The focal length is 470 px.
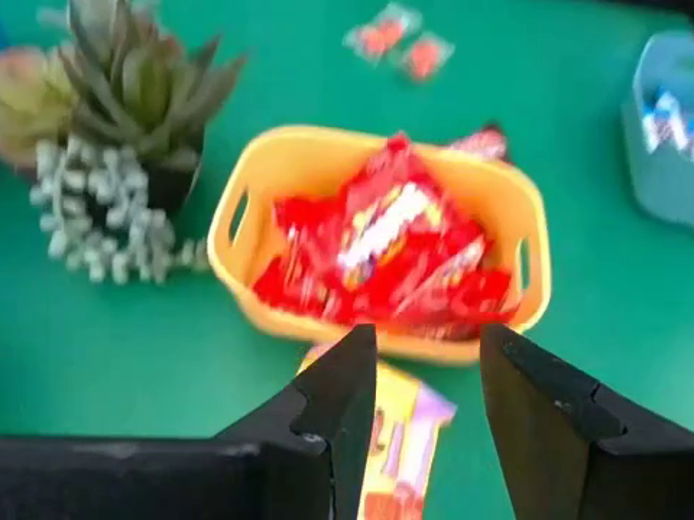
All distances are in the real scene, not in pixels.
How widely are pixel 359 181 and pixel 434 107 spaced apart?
15.3 centimetres

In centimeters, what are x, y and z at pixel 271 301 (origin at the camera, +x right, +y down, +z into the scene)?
(-3.9, 2.2, 24.8)

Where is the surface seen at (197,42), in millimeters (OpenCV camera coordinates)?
(-123, -180, 392)

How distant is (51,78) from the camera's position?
0.762 ft

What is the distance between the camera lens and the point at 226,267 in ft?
0.722

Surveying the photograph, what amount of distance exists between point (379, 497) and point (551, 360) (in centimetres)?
14.8

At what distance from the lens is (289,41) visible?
404mm

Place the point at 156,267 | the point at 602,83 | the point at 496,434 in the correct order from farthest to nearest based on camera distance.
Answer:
the point at 602,83, the point at 156,267, the point at 496,434

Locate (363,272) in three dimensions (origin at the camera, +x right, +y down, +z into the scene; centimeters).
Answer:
(0.9, 0.7, 24.7)

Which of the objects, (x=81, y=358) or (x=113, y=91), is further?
(x=81, y=358)

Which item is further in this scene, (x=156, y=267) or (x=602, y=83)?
(x=602, y=83)

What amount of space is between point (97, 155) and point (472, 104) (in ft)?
0.904

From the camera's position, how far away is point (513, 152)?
1.134 ft

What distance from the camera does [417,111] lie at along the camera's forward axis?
1.192 ft

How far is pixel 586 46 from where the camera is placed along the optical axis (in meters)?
0.440

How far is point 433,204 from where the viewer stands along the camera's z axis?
0.252 metres

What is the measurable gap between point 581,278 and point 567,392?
9.65 inches

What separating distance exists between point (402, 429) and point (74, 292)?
0.187 m

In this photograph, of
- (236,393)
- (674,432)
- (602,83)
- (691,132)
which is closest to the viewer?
(674,432)

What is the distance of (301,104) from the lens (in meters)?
0.357

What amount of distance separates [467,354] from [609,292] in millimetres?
125

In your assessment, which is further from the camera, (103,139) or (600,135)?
(600,135)

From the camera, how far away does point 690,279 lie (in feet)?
0.951
